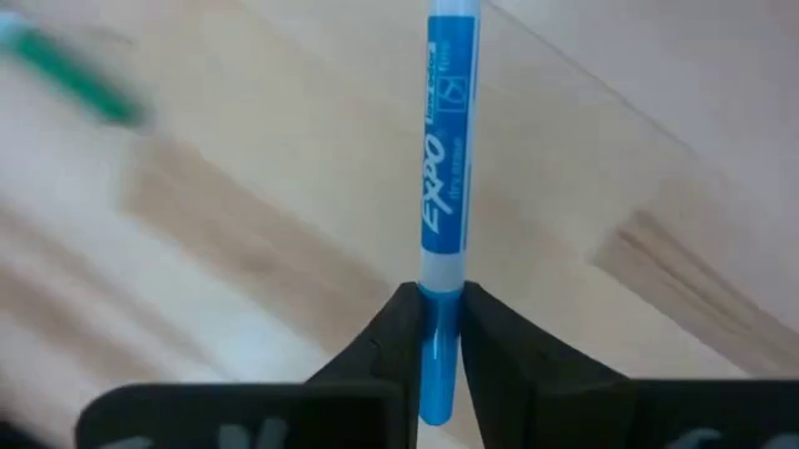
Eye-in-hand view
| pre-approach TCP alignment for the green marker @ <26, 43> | left by 0.141m; up by 0.067m |
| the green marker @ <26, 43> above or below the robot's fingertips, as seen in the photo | above |
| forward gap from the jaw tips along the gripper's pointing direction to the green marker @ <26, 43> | 0.057m |
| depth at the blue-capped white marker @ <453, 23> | 0.073m |
